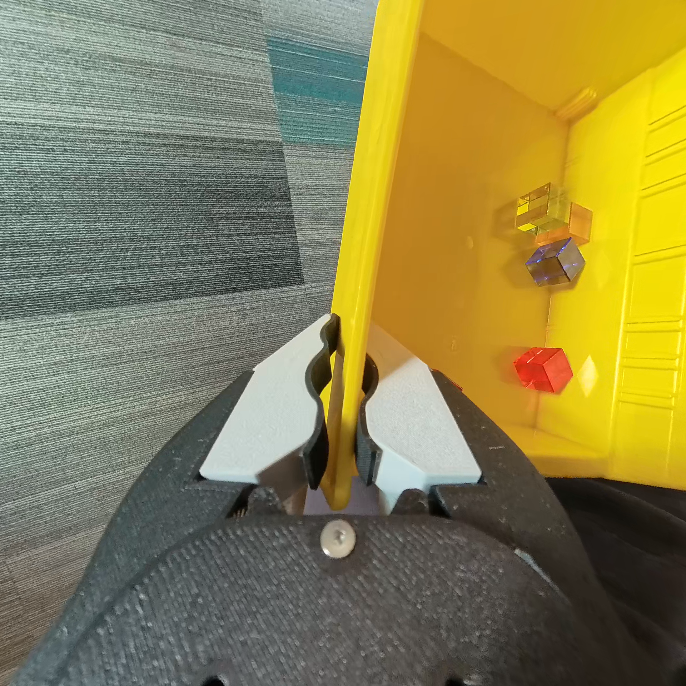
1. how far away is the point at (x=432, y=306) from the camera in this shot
205 mm
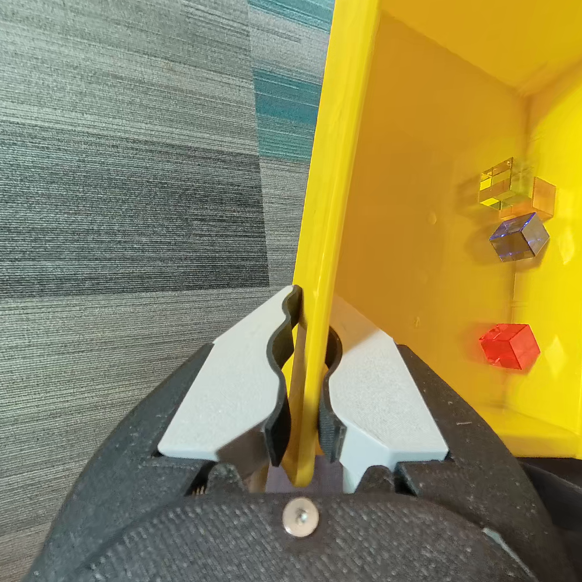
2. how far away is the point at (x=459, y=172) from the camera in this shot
226 mm
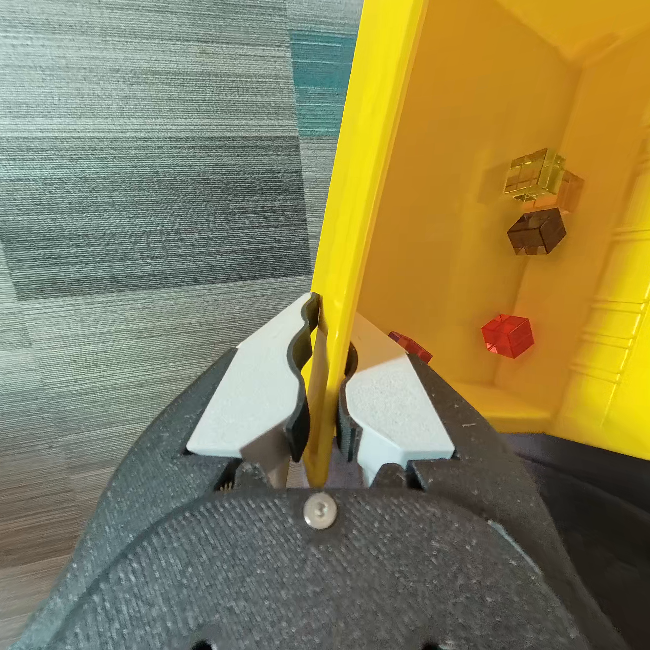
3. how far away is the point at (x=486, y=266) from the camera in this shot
214 mm
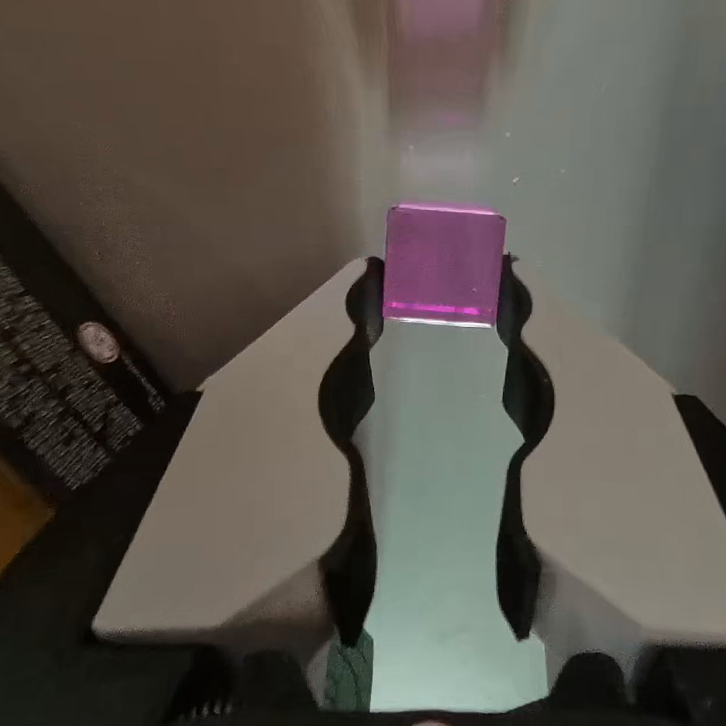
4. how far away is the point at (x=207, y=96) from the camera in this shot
153 mm
